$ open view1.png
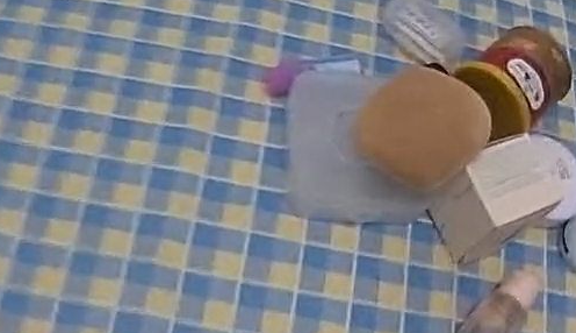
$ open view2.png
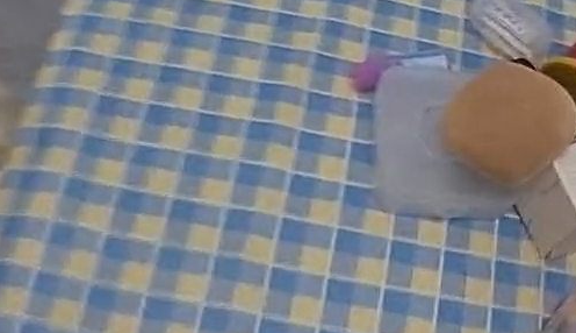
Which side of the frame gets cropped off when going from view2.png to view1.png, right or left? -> left
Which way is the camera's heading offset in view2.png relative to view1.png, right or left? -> left
